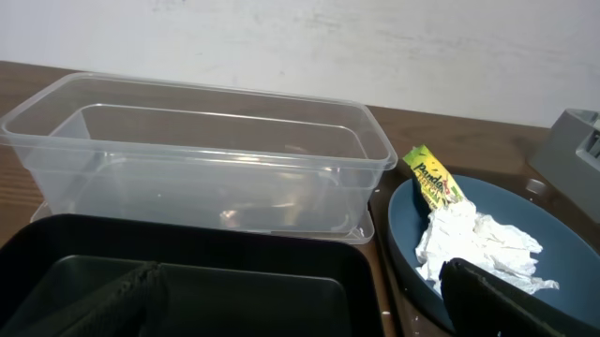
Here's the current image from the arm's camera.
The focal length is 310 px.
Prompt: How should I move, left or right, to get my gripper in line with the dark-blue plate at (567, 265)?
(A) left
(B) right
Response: (B)

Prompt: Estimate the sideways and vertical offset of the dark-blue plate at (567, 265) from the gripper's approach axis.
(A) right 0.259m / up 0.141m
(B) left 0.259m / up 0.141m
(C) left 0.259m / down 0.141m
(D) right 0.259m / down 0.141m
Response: (D)

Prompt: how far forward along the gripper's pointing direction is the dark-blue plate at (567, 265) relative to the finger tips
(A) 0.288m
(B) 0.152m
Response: (B)

